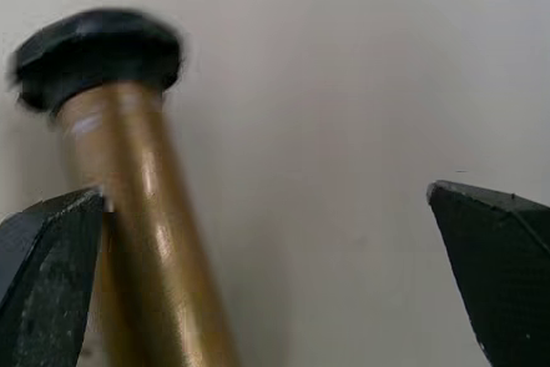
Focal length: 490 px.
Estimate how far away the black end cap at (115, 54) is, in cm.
12.2
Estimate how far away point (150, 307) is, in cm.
9.9
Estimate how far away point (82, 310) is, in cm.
8.5
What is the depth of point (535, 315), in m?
0.07
